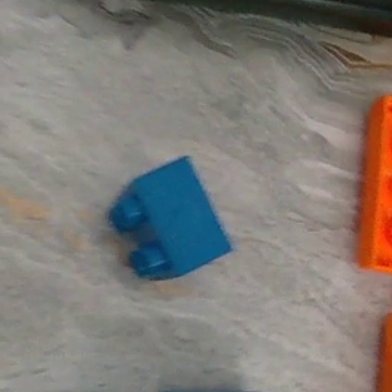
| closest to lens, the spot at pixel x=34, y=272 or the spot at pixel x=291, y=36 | the spot at pixel x=34, y=272 |
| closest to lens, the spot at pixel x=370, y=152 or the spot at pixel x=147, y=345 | the spot at pixel x=147, y=345 |
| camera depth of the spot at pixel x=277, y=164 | 218 millimeters |
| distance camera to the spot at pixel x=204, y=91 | 214 millimeters |
